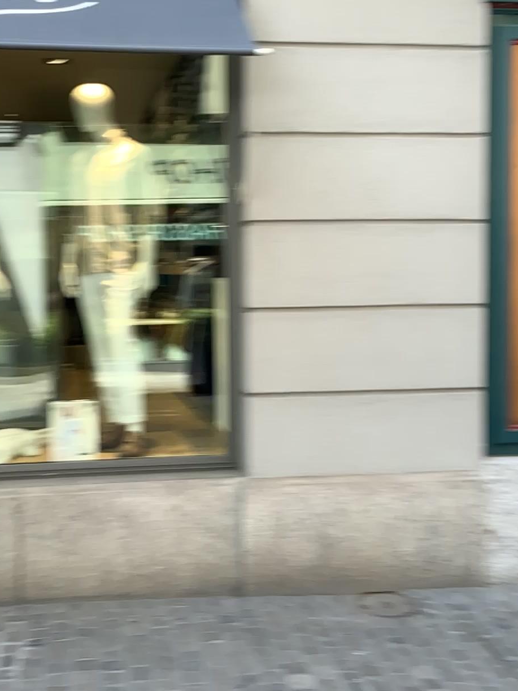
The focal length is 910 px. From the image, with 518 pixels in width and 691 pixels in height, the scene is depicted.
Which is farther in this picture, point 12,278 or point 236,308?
point 12,278

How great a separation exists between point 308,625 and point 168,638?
24.0 inches

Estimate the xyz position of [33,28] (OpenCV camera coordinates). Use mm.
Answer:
(-879, -1233, 3471)

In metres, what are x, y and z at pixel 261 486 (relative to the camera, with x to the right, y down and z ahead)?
(0.01, 0.66, 4.28)

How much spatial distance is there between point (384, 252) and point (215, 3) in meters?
1.37

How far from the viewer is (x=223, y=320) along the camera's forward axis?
4.30 m

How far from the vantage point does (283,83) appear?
4.14 m

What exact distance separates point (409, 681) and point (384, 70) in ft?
8.68

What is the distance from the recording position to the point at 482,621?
4017 mm

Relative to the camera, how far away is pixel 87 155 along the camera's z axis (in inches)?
180

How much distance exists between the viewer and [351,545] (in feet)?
14.2

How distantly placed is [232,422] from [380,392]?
72 centimetres

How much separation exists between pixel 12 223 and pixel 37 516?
1491 millimetres

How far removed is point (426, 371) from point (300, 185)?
3.53ft

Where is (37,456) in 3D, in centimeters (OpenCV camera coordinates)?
(-106, 53, 433)

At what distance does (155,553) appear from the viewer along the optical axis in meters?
4.22

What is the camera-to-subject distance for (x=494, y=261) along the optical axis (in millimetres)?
4405

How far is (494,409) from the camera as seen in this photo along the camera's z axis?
14.6ft

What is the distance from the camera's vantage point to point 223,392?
4363mm
